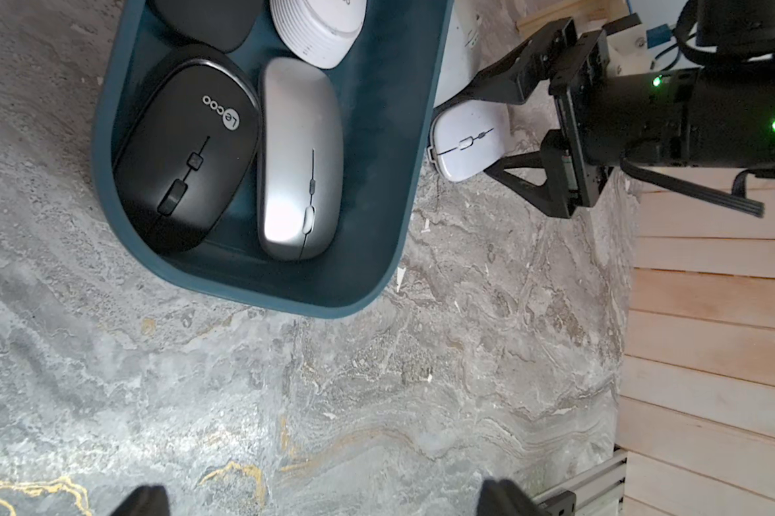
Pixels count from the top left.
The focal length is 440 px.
Which side of the logo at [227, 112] would you tap to send it away from the middle of the picture, right or left?
=> right
With the camera turning leftward, would whatever is at the centre of the current view leave the shot later or earlier than the black mouse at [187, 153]?
=> earlier
